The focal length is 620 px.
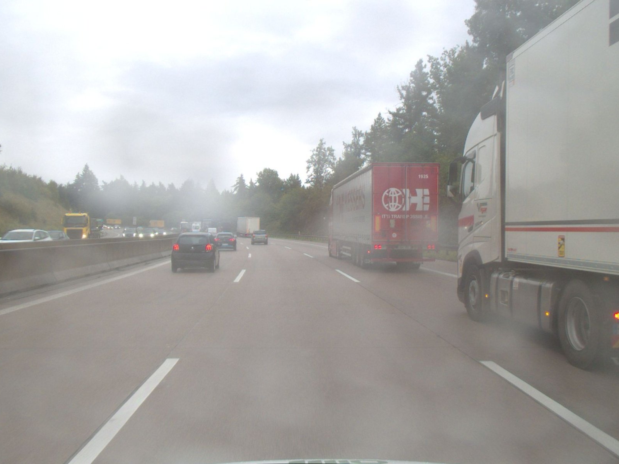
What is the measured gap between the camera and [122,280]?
19.7 m

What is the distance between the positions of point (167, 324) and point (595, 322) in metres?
6.74

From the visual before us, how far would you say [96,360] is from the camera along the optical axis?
297 inches

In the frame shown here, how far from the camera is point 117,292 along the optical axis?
621 inches

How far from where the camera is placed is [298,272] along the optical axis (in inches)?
880

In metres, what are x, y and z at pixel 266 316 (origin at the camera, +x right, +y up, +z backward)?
(-0.80, -1.48, -11.54)

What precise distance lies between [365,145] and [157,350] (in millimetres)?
15490

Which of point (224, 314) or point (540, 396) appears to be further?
point (224, 314)

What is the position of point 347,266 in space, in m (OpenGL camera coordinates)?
(1.38, -1.18, -22.54)

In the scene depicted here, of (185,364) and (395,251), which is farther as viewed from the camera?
(395,251)

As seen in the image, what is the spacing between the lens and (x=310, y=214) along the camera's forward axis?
22.4 metres

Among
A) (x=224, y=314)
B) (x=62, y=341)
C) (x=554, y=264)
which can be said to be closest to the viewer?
(x=554, y=264)

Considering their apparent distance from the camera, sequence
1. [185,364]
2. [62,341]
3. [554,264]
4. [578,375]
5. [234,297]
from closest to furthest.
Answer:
[578,375]
[185,364]
[554,264]
[62,341]
[234,297]

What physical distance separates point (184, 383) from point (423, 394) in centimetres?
241

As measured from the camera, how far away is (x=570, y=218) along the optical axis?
7408 mm

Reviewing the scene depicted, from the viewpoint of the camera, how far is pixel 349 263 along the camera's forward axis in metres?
22.5

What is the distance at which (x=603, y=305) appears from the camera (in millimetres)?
6147

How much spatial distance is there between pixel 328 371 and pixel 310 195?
51.9ft

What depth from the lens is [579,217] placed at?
7.16 meters

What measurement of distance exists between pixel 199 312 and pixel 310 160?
11312 mm

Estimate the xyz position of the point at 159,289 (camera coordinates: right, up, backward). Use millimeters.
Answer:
(-4054, -1471, -16867)

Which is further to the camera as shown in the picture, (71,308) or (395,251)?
(395,251)

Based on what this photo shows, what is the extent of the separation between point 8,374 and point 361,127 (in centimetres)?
1709
